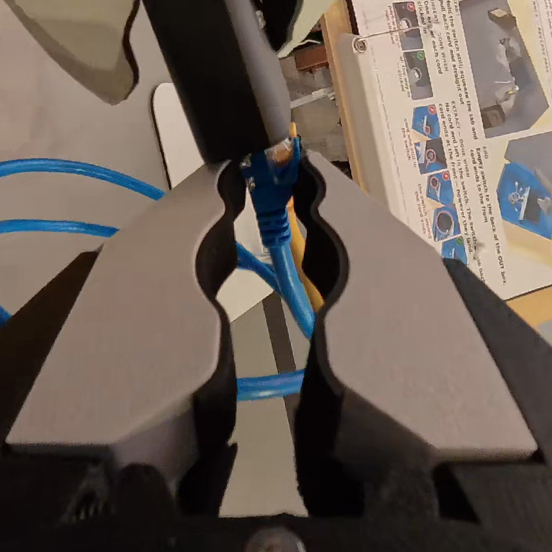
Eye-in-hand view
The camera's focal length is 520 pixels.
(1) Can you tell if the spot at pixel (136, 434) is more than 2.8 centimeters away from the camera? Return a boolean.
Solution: True
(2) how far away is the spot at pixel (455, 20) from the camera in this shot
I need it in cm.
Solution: 42.5 centimeters.
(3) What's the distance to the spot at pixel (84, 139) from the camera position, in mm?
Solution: 352 millimeters.
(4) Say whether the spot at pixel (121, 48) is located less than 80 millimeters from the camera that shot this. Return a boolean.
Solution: False
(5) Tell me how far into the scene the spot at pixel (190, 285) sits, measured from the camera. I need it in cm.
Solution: 8.8 centimeters.
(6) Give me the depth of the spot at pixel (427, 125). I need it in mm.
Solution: 423 millimeters.
